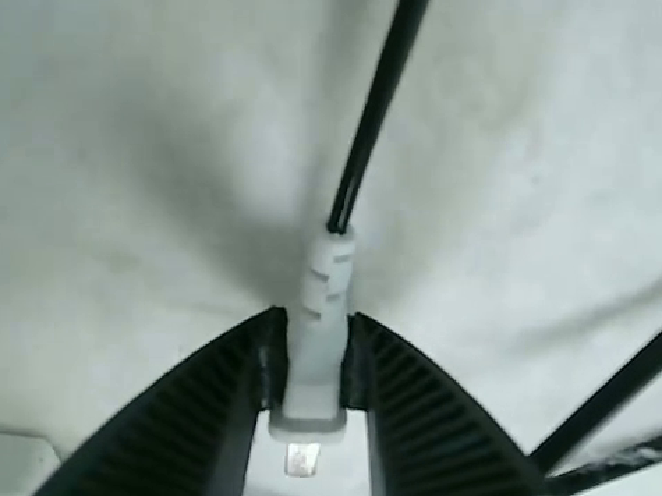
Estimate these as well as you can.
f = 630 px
| depth at the white two-prong plug at (319, 326) | 11.1 centimeters |
| 3D distance between the white two-prong plug at (319, 326) and the spot at pixel (94, 450) | 4.1 centimeters |
| the spot at pixel (324, 165) distance from lens | 10.4 centimeters |
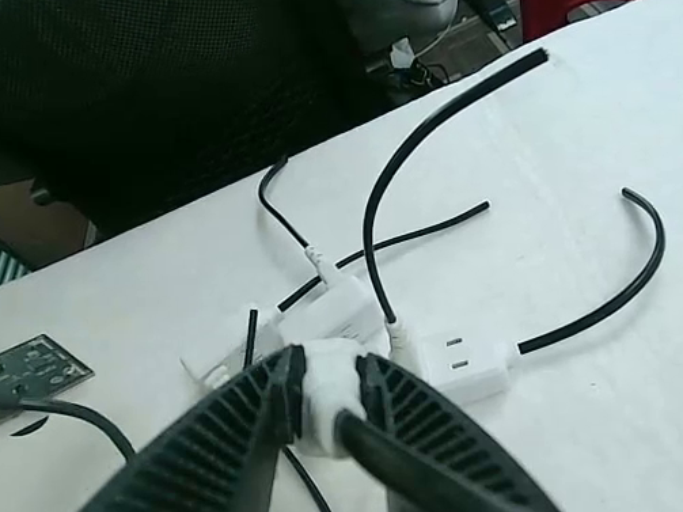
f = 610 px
| depth at the two-slot socket at (460, 359) | 26.2 centimeters |
| 3D distance between the spot at pixel (435, 34) and the two-slot socket at (460, 359) | 41.3 centimeters |
| the spot at pixel (34, 509) distance from lens | 33.2 centimeters |
